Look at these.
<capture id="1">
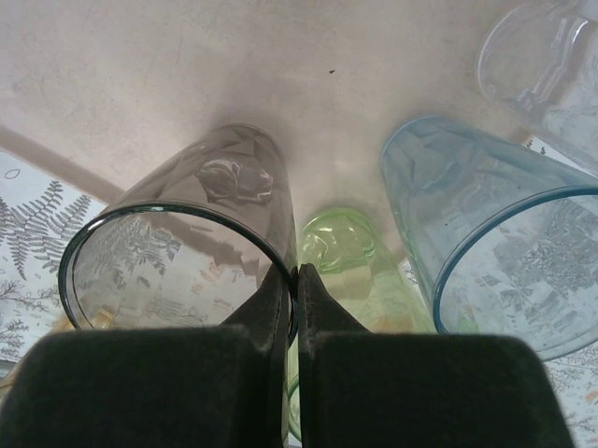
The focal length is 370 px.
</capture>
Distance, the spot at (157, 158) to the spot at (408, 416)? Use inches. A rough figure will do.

10

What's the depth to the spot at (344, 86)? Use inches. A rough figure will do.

9

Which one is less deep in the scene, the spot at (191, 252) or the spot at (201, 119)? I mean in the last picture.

spot at (191, 252)

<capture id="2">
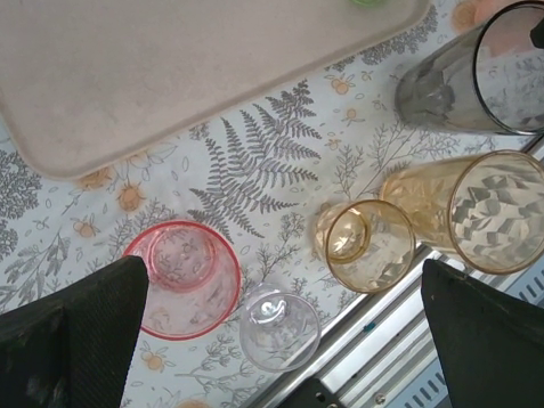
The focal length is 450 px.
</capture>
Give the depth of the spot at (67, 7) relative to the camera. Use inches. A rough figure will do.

14

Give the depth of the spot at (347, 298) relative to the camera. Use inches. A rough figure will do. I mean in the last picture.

17

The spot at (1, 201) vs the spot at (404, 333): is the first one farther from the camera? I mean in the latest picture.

No

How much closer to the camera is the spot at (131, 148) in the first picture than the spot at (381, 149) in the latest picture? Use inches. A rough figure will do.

7

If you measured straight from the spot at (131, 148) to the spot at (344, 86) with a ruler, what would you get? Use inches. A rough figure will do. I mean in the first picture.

6

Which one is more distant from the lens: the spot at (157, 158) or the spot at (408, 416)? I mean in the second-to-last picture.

spot at (157, 158)

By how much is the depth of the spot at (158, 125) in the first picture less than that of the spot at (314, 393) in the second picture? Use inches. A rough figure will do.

7

